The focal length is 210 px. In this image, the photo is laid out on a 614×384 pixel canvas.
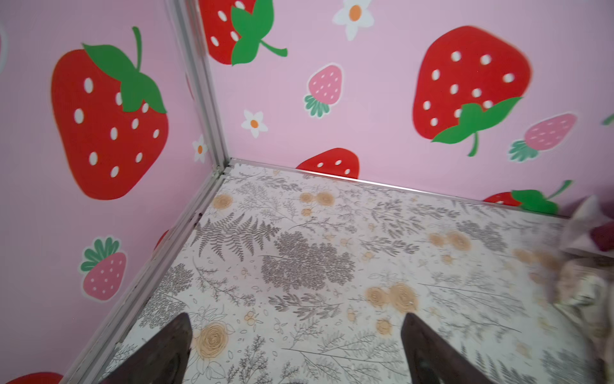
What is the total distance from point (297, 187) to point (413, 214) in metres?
0.246

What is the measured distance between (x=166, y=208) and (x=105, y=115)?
17.4 cm

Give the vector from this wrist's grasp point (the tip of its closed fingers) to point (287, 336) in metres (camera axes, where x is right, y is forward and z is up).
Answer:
(-0.016, 0.192, -0.120)

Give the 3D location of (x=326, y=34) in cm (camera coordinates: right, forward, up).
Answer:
(4.1, 33.0, 23.7)

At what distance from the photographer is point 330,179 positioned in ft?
1.640

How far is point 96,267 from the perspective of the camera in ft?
0.983

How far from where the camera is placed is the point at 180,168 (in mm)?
431

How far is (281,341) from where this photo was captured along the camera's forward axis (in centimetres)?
28.2

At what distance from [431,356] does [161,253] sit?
41.8 cm

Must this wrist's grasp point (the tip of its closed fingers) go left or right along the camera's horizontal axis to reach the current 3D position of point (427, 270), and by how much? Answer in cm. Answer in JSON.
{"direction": "right", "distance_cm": 21.1}

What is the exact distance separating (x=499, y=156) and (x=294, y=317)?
47.4 cm

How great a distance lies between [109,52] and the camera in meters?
0.275

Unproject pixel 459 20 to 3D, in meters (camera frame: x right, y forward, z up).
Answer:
(0.222, 0.299, 0.232)

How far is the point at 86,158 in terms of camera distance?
0.267 metres

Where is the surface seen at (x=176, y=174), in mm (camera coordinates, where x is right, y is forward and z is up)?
(-243, 423, 45)

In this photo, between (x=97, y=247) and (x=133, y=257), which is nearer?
(x=97, y=247)

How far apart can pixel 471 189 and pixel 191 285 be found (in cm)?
58.2

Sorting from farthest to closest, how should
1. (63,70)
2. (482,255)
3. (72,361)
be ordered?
(482,255), (72,361), (63,70)

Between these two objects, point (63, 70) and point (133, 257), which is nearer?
point (63, 70)

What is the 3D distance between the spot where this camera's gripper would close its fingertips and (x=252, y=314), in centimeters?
24.1

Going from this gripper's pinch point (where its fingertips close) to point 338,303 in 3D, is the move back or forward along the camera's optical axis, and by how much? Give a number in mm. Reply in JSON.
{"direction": "forward", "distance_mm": 222}

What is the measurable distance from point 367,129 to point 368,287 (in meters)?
0.273

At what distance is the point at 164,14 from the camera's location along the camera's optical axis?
0.339 m

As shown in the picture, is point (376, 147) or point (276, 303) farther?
point (376, 147)

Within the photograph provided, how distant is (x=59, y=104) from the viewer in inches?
9.21

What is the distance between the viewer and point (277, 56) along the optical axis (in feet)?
1.178

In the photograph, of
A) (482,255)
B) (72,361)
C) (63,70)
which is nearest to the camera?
(63,70)
